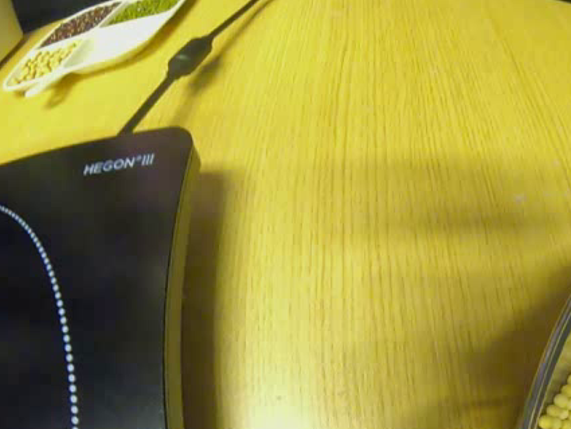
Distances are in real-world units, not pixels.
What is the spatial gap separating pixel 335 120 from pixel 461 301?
13.8cm

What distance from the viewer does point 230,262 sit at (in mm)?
201

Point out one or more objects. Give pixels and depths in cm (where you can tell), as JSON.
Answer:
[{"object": "induction cooktop", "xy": [22, 363]}, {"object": "counter", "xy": [386, 229], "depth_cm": 20.2}]

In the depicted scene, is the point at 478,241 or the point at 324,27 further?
the point at 324,27

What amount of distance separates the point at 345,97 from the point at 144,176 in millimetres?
139

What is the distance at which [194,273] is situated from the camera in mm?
201

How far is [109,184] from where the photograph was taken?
6.80 inches

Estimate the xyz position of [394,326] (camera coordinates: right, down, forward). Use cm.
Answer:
(4.6, 5.4, 17.4)

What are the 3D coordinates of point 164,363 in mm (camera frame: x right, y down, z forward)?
(-42, 51, 130)

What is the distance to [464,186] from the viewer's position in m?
0.213

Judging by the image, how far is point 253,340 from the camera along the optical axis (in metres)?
0.178

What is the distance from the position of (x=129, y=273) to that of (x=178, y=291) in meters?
0.020

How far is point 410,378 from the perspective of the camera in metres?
0.160

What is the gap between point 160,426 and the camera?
4.63 inches

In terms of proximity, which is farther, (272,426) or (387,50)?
(387,50)

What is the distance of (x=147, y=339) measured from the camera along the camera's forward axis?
134mm

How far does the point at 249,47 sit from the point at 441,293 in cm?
24.1
